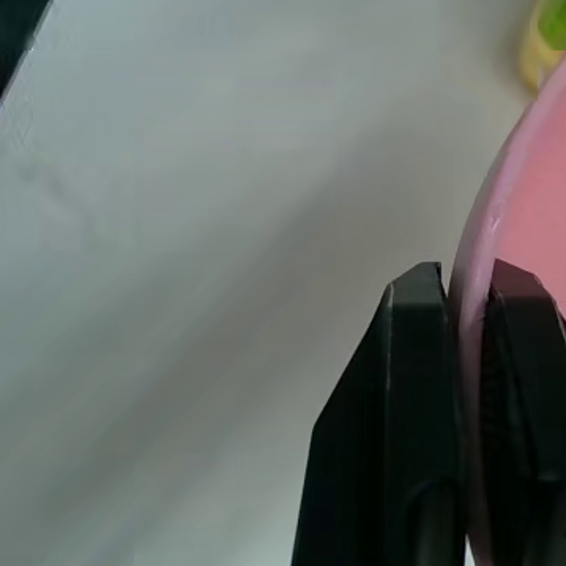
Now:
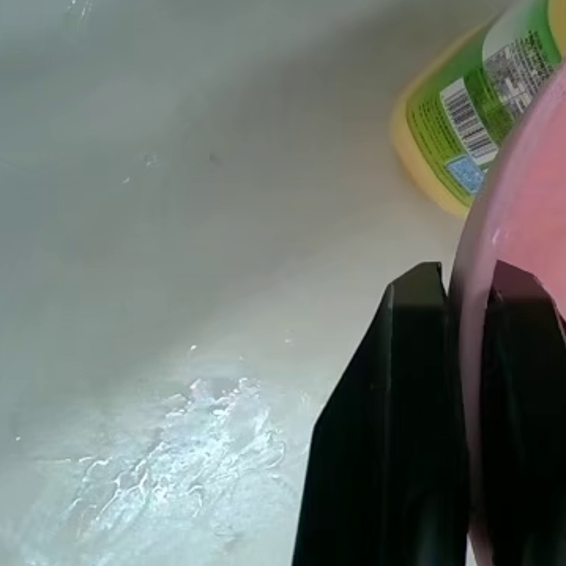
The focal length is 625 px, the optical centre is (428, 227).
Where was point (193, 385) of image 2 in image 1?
hidden
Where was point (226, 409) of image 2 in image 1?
hidden
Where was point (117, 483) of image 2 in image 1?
hidden
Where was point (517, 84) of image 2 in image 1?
out of view
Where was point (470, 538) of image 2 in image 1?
on the gripper
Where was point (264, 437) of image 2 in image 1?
hidden
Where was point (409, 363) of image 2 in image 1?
on the gripper
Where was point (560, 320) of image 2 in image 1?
on the gripper
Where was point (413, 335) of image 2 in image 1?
on the gripper
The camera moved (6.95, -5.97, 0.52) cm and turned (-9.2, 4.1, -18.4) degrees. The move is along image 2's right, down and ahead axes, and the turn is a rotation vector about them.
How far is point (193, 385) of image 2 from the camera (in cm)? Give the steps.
Match in image 1: hidden, so can't triangulate
Depth by eye ≈ 21.5 cm
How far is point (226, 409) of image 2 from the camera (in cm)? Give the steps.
Match in image 1: hidden, so can't triangulate
Depth by eye ≈ 21.9 cm
